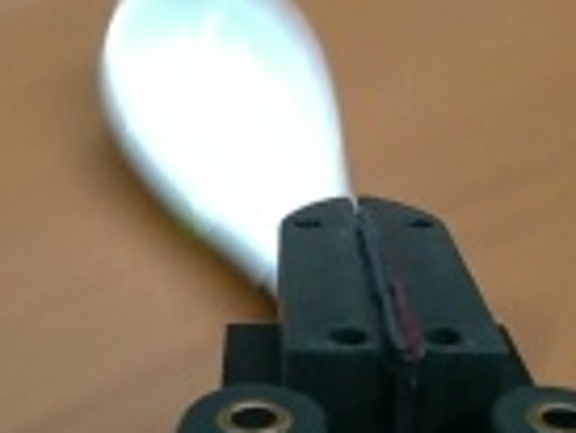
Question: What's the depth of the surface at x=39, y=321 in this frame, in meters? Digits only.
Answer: 0.190

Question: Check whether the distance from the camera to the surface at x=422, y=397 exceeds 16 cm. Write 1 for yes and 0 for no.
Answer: 0

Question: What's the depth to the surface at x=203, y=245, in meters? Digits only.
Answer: 0.217

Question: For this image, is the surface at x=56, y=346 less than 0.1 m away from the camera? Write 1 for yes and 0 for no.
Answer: 0

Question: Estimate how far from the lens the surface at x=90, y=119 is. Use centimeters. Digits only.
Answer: 23.7

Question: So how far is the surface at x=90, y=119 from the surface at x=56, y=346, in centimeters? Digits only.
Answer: 7.3

